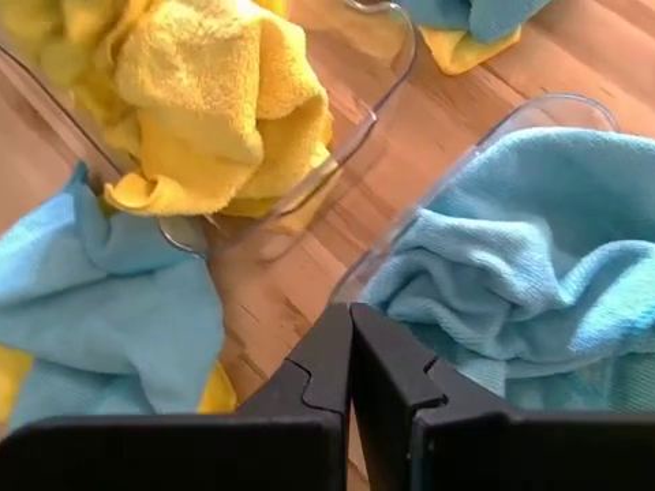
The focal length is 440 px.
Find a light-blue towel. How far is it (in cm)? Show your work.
Location: (86, 295)
Endpoints: (12, 426), (164, 242)
Apparent span = √((164 - 12)² + (426 - 242)²) = 239 px
Physical span ≈ 15.1 cm
Depth = focal length · physical span / apparent span = 440 · 15.1 / 239 = 27.8 cm
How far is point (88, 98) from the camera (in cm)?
28.0
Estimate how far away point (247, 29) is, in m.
0.21
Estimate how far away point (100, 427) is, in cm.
3.3
